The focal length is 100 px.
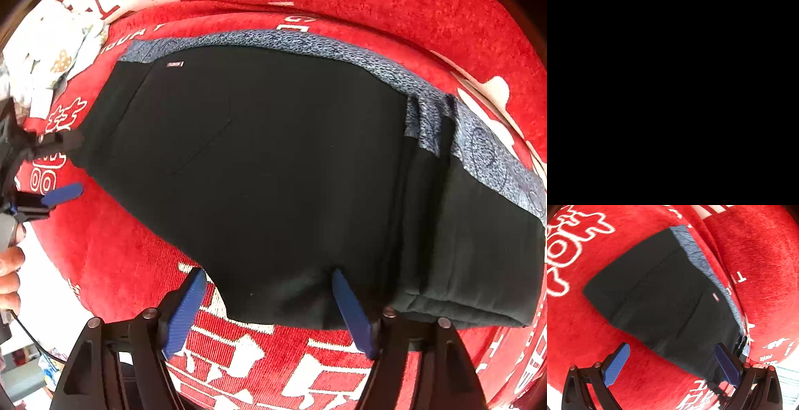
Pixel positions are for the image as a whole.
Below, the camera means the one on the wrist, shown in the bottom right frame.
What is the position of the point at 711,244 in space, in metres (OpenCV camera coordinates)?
(0.097, -0.158, 0.209)

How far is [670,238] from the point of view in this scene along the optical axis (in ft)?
0.417

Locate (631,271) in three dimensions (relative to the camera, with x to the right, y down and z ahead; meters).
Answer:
(-0.046, -0.040, 0.103)

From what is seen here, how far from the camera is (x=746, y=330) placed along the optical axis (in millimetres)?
435

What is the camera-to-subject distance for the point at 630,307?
0.105 metres

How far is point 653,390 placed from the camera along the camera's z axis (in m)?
0.125

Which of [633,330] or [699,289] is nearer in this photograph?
[633,330]

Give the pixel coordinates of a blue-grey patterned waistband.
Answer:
[692, 250]

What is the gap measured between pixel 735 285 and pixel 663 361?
0.275m

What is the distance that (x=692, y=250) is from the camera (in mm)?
152

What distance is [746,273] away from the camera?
8.40 inches

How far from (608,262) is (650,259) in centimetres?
5.1

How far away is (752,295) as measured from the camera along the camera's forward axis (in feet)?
0.802

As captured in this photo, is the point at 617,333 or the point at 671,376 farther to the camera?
the point at 671,376

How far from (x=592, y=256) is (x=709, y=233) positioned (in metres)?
0.245

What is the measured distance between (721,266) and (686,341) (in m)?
0.220

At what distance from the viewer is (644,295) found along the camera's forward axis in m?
0.114

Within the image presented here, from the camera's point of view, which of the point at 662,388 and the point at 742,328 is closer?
the point at 662,388
